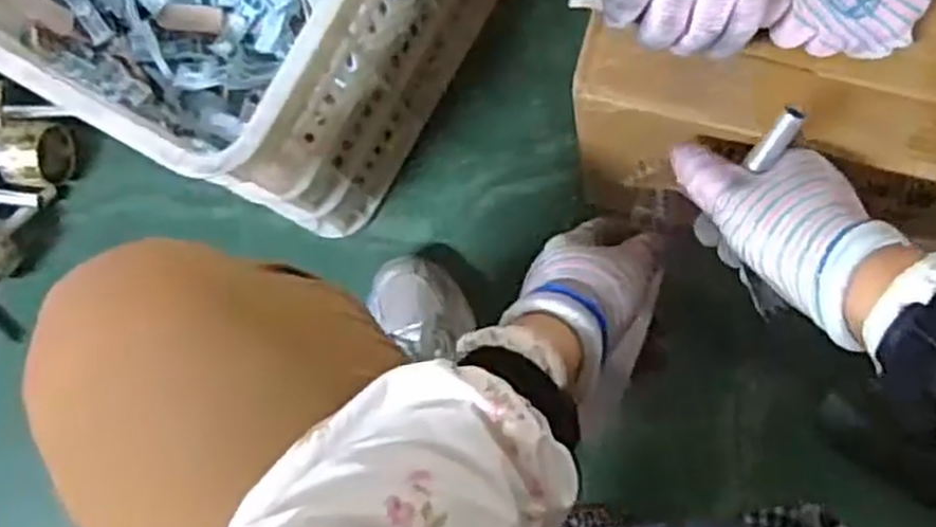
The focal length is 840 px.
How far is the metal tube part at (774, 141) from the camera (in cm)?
47.0
